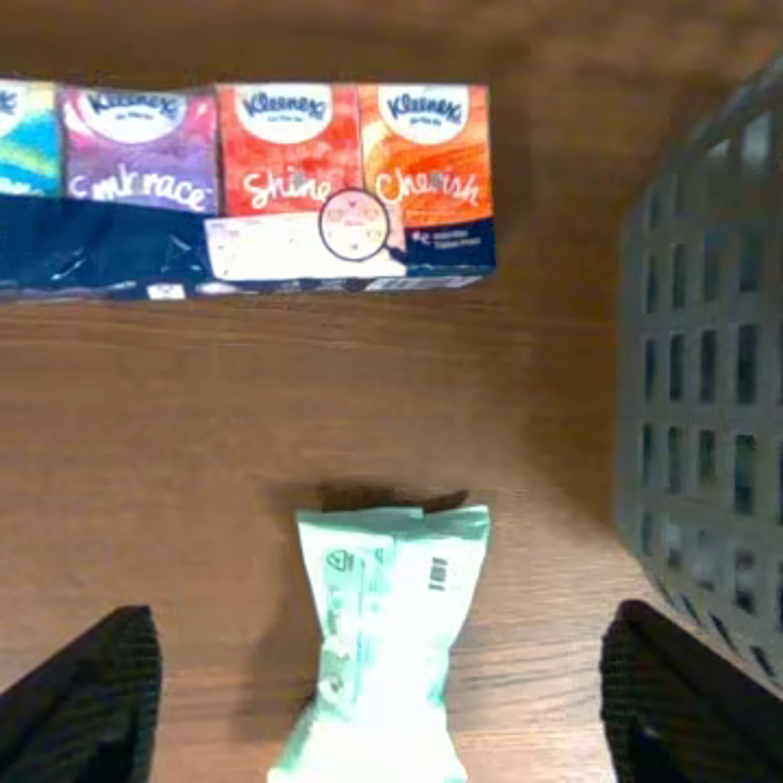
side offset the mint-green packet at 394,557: 0.1 centimeters right.
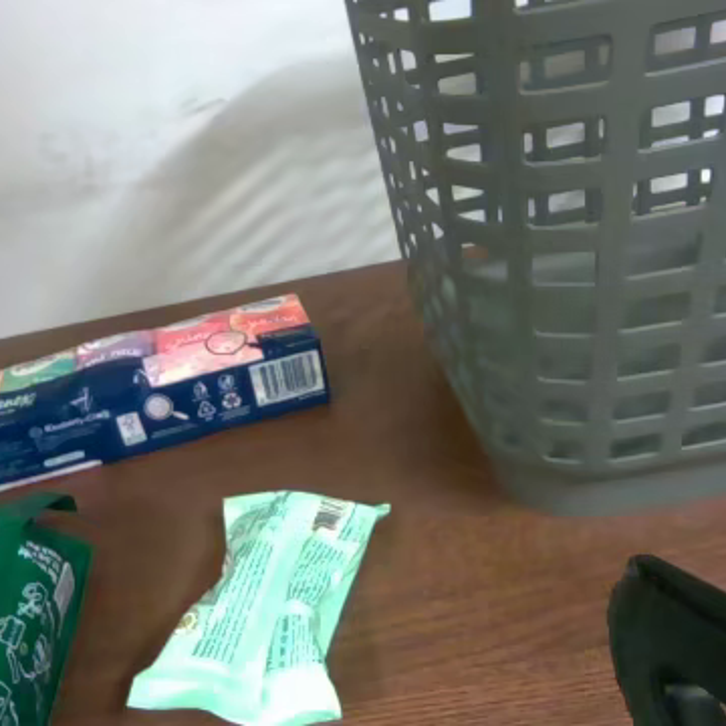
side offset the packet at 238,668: 2.1 centimeters left.
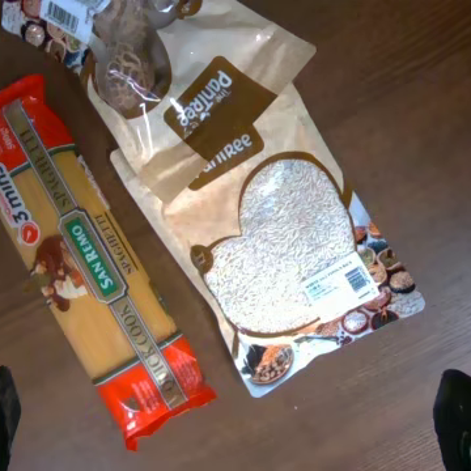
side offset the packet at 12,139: 17.6 centimeters left.
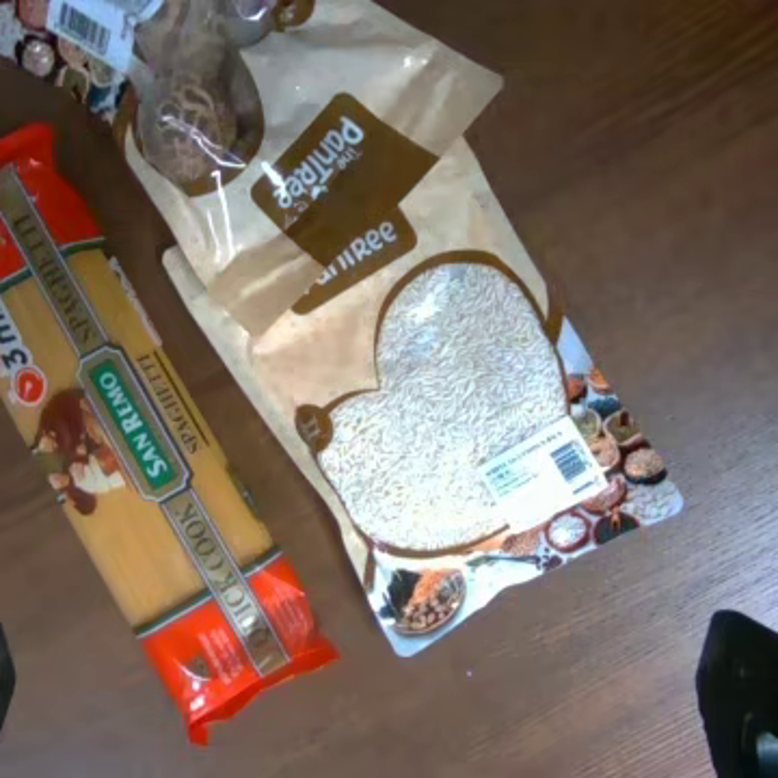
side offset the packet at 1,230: 17.6 centimeters left.
